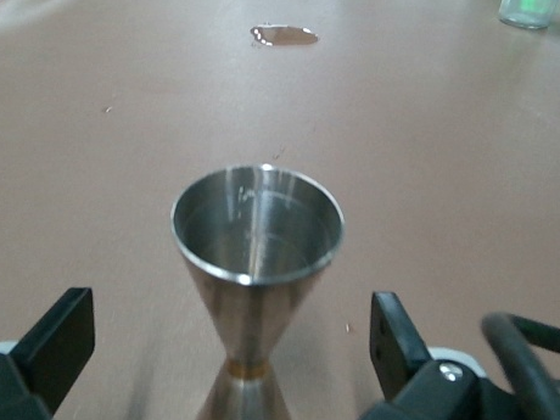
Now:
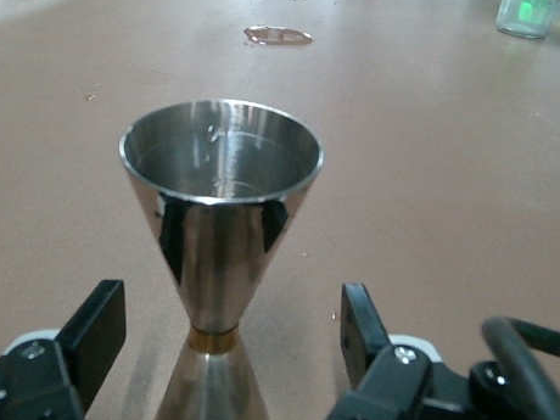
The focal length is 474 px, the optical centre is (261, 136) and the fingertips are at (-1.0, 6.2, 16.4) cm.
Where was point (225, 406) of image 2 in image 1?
out of view
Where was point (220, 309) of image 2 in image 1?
[256, 348]
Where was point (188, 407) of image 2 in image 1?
out of view
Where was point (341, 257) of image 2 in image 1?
[353, 269]
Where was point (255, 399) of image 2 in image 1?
[280, 410]
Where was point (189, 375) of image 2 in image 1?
[223, 397]
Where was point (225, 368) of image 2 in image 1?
[258, 393]
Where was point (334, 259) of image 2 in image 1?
[346, 272]
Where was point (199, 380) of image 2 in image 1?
[233, 403]
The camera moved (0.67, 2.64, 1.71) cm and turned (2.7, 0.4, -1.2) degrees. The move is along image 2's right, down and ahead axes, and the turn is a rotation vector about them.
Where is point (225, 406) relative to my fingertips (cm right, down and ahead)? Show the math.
Same point in image 1: out of view, so can't triangulate
Estimated depth ≈ 14.9 cm
Right of the camera = (x − centre x) × depth / focal length = (225 − 261) × 14.9 / 474 = -1.1 cm
Down from the camera = (y − centre y) × depth / focal length = (406 − 136) × 14.9 / 474 = 8.5 cm
Offset = (right, down, depth) − fingertips = (-1.1, 8.5, 14.9) − (-1.0, 6.2, 16.4) = (-0.1, 2.3, -1.5) cm
Would the fingertips close on that exact spot? no
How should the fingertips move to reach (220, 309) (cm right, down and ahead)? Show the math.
Same point in image 1: (256, 348)
Lens distortion: small
Corrected for the turn = (256, 348) rotated by (-2.7, -0.4, 1.2) degrees = (248, 375)
Disparity in y = 375 − 309 = 66 px
Pixels from centre = 375 − 136 = 239 px
Depth = (focal length × move down − pixels from centre × move ahead) / disparity = (474 × 2.64 − 239 × 1.71) / 66 = (1251.36 − 408.69) / 66 = 842.67 / 66 = 12.8 cm
Right of the camera = (x − centre x) × depth / focal length = (220 − 261) × 12.8 / 474 = -1.1 cm
Down from the camera = (y − centre y) × depth / focal length = (309 − 136) × 12.8 / 474 = 4.7 cm
Offset = (right, down, depth) − fingertips = (-1.1, 4.7, 12.8) − (-1.0, 6.2, 16.4) = (-0.1, -1.5, -3.6) cm
Would the fingertips close on that exact spot? no
